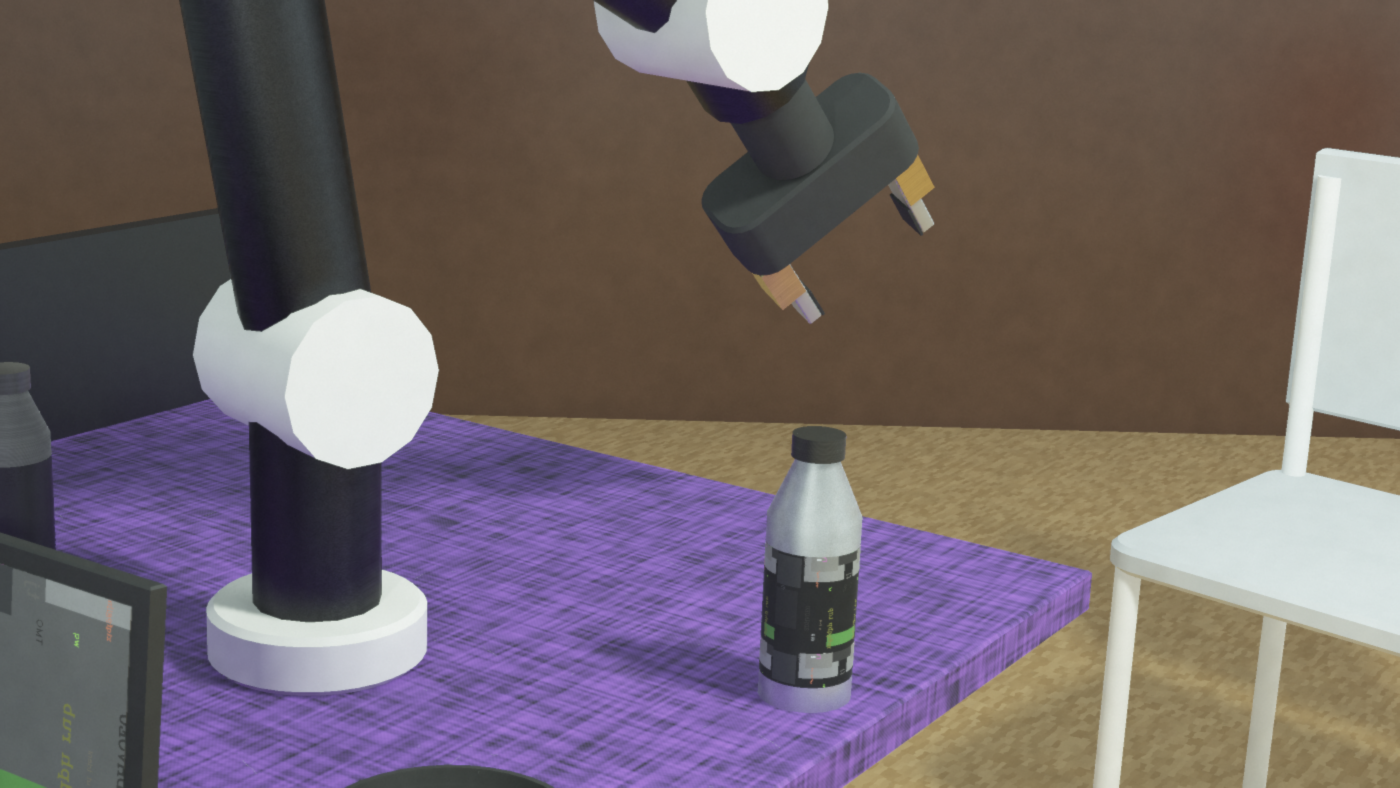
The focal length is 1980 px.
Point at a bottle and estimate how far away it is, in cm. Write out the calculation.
Position in the image: (810, 579)
Edges: (803, 712), (819, 426)
Size in pixels = sqrt((819 - 803)^2 + (712 - 426)^2) = 286 px
True size: about 16.2 cm
Depth = focal length * true size / size in pixels = 1980 * 16.2 / 286 = 112.2 cm
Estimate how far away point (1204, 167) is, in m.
4.066
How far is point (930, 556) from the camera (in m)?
1.369
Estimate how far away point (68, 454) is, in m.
1.513
